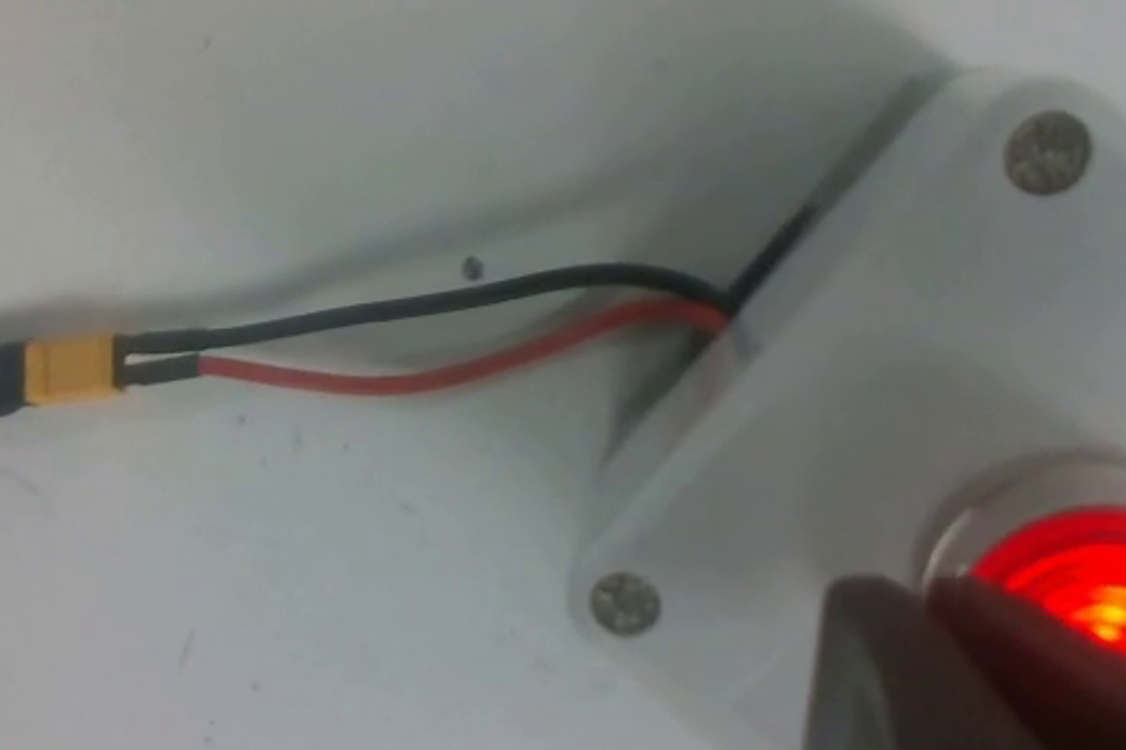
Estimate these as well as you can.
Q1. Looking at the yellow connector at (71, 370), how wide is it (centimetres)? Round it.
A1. 1cm

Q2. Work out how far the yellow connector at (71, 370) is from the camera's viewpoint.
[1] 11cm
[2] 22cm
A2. 2

